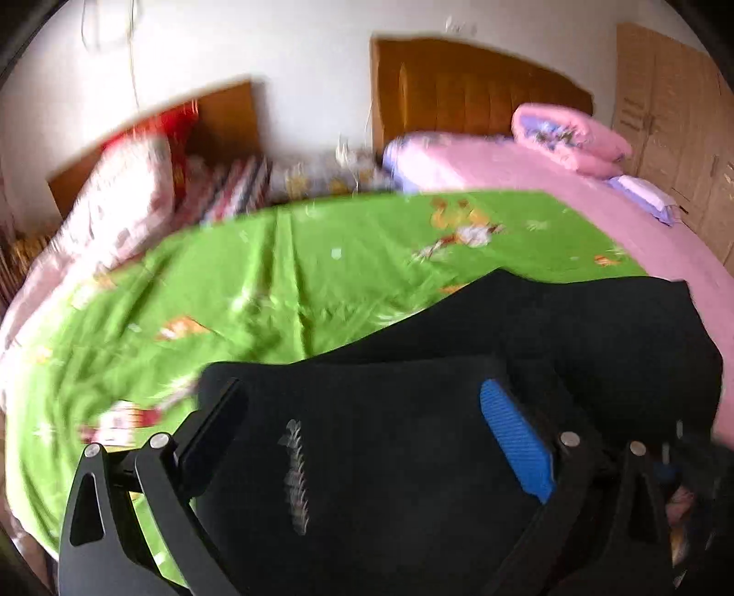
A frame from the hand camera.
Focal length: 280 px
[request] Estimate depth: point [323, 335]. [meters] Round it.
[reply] about 0.24 metres
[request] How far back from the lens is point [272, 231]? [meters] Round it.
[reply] about 0.38 metres
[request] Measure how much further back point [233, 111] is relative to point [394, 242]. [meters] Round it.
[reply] about 0.69 metres
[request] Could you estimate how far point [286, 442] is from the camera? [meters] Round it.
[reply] about 0.14 metres
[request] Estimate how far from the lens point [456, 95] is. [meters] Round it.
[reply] about 1.12 metres
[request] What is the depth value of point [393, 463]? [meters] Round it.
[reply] about 0.13 metres
